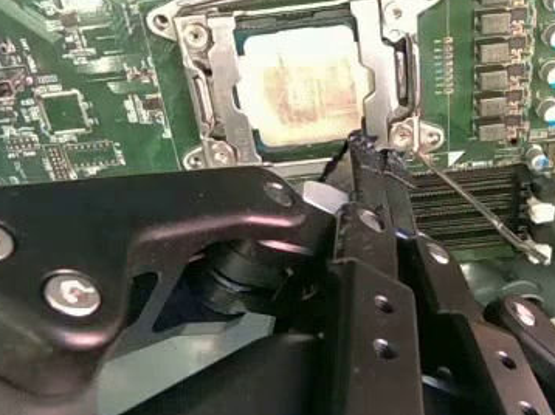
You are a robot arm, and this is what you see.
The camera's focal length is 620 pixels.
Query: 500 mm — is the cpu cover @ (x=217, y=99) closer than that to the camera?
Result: Yes
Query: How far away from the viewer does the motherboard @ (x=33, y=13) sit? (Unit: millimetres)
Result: 221
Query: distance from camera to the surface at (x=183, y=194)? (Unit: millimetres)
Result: 99
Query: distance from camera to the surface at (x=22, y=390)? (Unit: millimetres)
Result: 70
